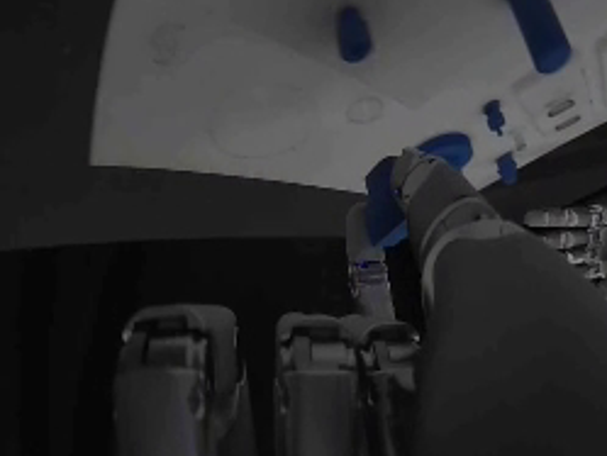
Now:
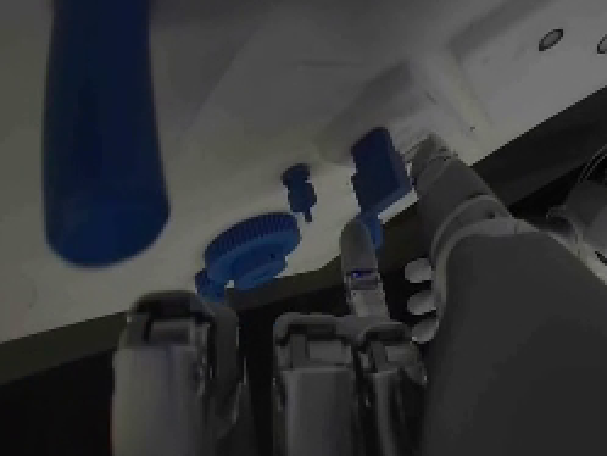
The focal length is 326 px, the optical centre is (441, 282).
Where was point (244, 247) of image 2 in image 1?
[442, 155]
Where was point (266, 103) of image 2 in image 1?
[506, 55]
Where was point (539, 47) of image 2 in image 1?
out of view
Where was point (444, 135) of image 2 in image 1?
[579, 103]
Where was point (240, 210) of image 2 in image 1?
[447, 127]
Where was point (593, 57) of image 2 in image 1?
out of view
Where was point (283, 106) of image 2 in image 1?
[511, 59]
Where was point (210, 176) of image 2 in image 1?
[453, 92]
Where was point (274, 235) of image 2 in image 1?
[460, 152]
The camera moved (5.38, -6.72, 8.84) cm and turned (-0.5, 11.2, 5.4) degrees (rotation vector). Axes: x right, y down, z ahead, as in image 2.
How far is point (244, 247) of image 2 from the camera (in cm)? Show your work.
In image 1: (442, 155)
Lens distortion: too large to triangulate
Depth ≈ 16.4 cm
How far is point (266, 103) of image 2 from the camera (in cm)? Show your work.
In image 1: (506, 55)
Lens distortion: too large to triangulate
Depth ≈ 9.7 cm
